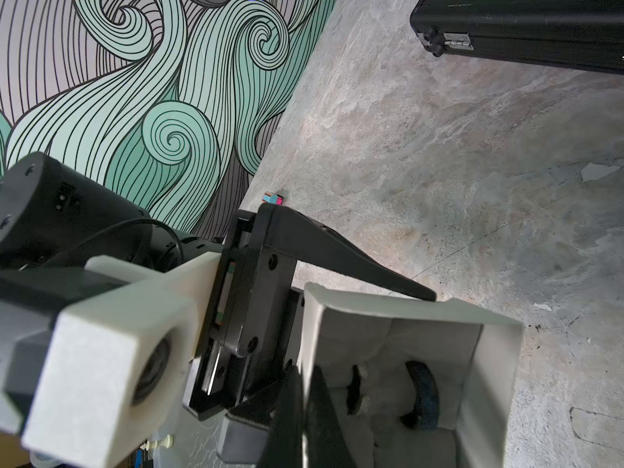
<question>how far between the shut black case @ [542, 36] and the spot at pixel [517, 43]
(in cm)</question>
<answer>2.5 cm.</answer>
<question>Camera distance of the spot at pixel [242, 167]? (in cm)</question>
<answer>71.3 cm.</answer>
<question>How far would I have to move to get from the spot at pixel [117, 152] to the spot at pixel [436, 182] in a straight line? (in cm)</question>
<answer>63.5 cm.</answer>
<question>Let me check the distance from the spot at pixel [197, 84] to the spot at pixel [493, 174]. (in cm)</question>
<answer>59.7 cm.</answer>
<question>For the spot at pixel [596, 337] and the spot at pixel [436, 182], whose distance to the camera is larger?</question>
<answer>The spot at pixel [436, 182].</answer>
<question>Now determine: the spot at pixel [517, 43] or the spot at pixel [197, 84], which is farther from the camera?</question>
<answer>The spot at pixel [197, 84].</answer>
